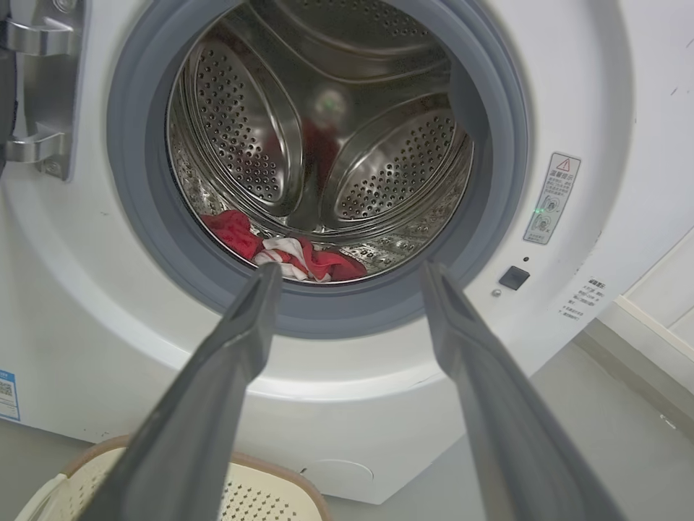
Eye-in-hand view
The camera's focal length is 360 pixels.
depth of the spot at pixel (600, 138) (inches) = 10
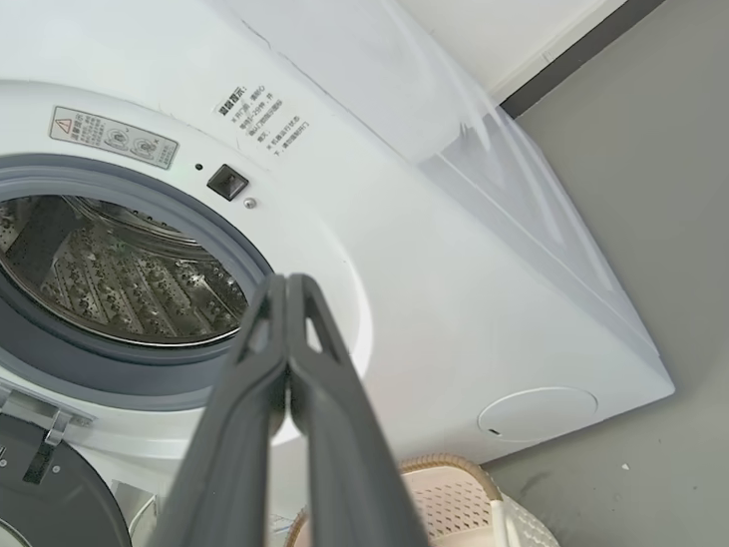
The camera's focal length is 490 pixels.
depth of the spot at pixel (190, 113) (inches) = 11
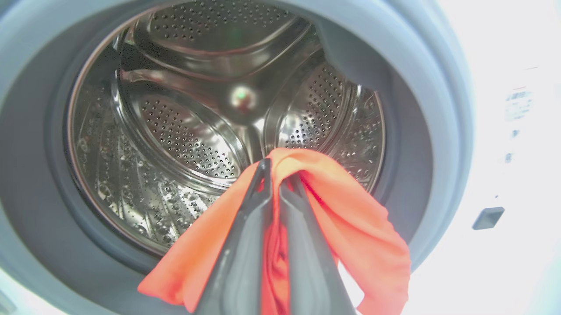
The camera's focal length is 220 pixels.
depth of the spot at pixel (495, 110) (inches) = 5
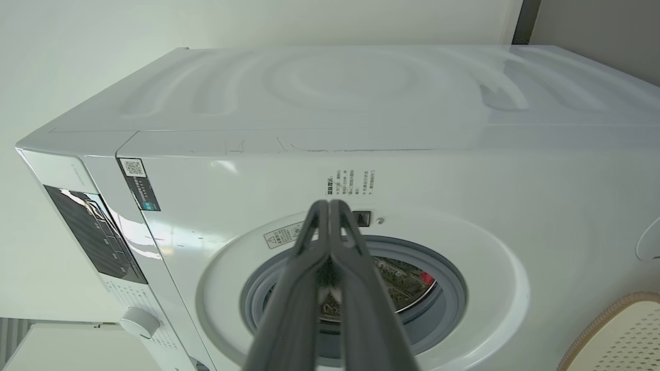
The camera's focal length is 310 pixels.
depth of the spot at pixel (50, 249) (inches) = 45
